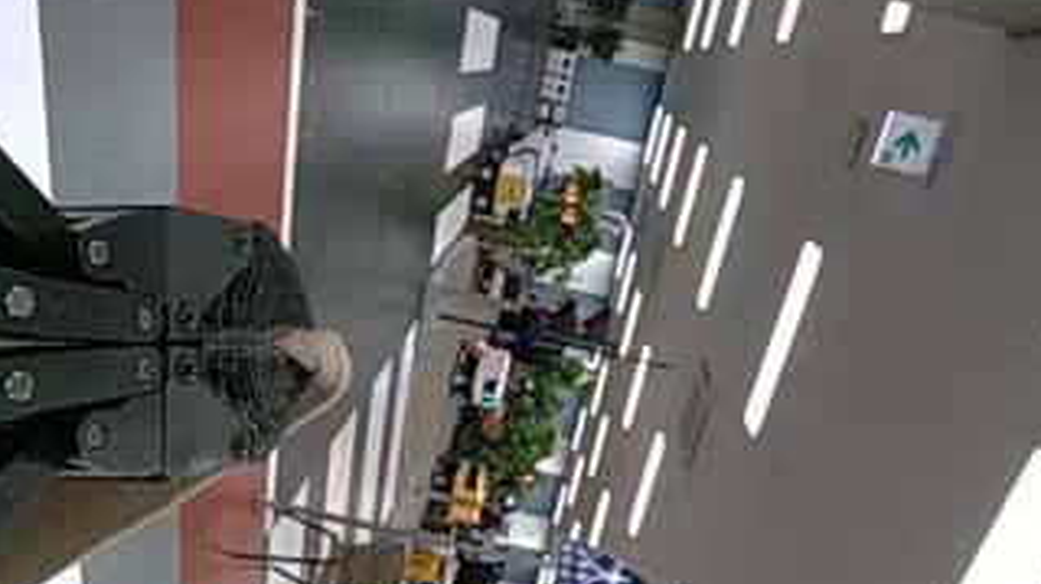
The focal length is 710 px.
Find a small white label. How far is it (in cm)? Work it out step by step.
Location: (912, 135)
Endpoints: (878, 137), (935, 151)
Size in the image = √((935 − 878)² + (151 − 137)²) = 59 px
True size ≈ 23.8 cm
Depth = focal length × true size ÷ size in the image = 710 × 23.8 ÷ 59 = 286.4 cm
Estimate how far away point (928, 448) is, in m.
2.60
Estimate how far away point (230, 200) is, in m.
2.65
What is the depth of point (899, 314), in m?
3.03
